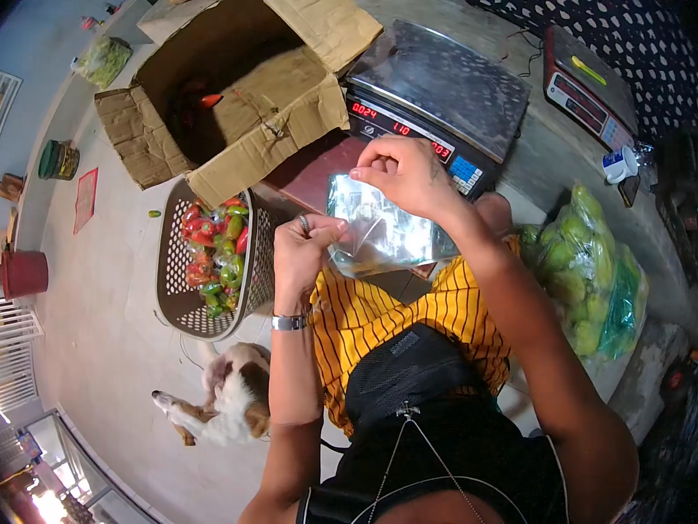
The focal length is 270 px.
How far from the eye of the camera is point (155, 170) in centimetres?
35.1

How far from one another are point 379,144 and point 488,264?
0.632 ft

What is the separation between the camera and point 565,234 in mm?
517

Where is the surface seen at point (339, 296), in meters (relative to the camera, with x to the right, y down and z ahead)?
(-0.018, 0.064, 0.503)

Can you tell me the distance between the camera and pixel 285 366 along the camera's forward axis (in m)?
0.35

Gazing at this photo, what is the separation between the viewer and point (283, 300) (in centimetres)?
34.2

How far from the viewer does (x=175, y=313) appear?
652mm

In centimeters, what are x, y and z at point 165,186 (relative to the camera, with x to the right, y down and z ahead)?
(-82.9, -34.3, 98.2)

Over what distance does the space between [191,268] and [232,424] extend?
51.2cm

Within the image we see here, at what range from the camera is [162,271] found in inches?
24.98

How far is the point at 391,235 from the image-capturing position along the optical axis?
543 mm

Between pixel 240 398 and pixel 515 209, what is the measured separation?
1187mm

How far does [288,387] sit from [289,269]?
171 millimetres

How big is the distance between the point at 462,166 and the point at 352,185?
0.23m

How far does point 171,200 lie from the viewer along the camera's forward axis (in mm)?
615

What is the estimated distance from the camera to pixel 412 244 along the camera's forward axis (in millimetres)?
529

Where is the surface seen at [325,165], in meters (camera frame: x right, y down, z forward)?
(-0.048, -0.203, 0.540)

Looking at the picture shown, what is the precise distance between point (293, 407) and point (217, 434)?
0.54 metres
